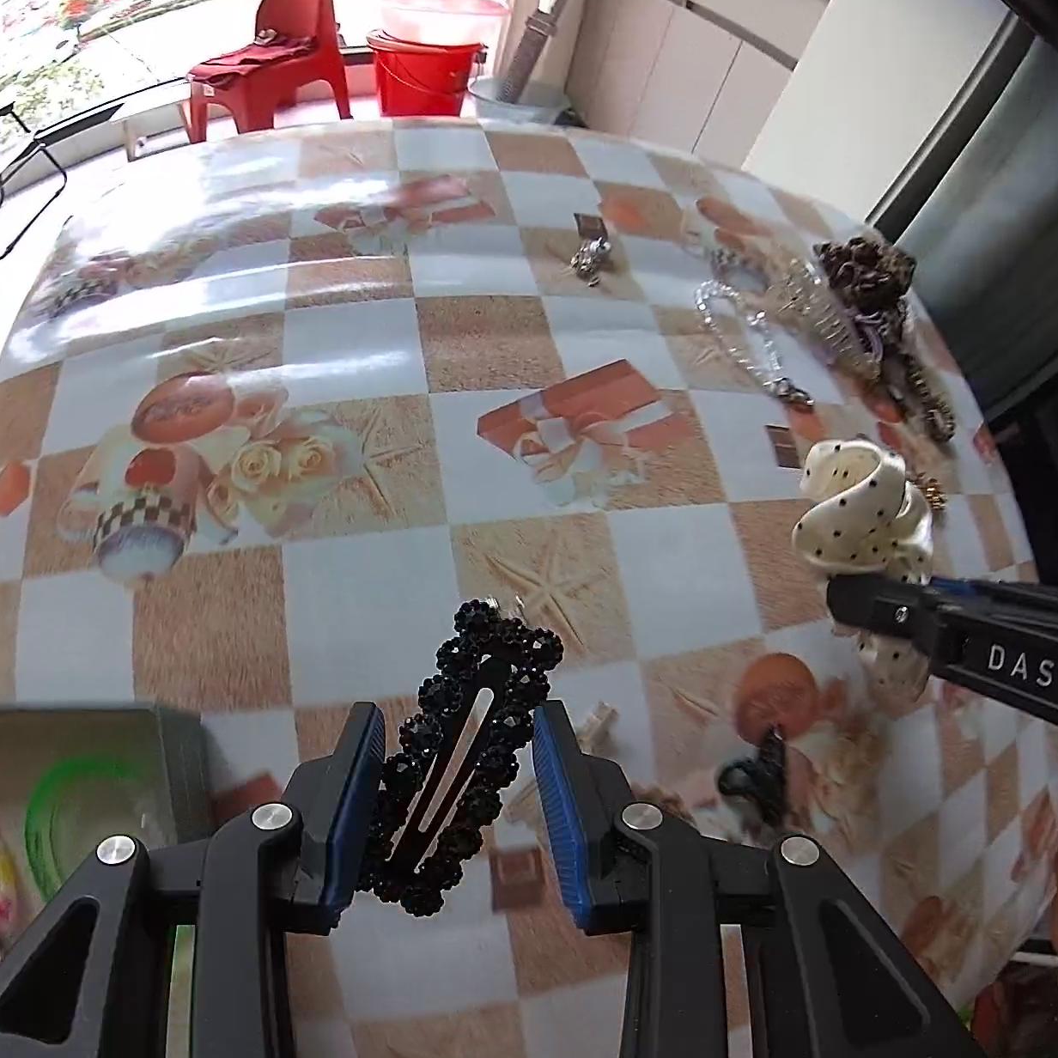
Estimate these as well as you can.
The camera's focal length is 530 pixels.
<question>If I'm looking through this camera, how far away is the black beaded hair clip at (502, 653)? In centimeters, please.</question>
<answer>12.6</answer>
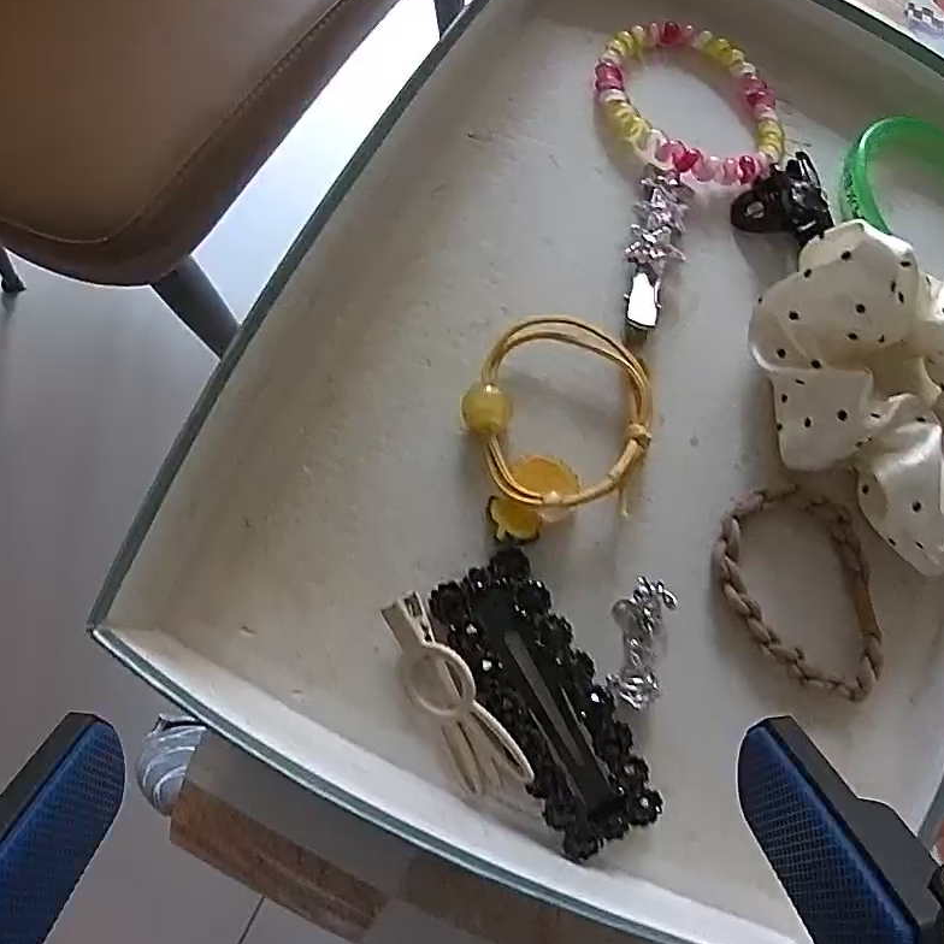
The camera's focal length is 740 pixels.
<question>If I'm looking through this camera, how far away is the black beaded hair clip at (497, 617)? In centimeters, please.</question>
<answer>18.5</answer>
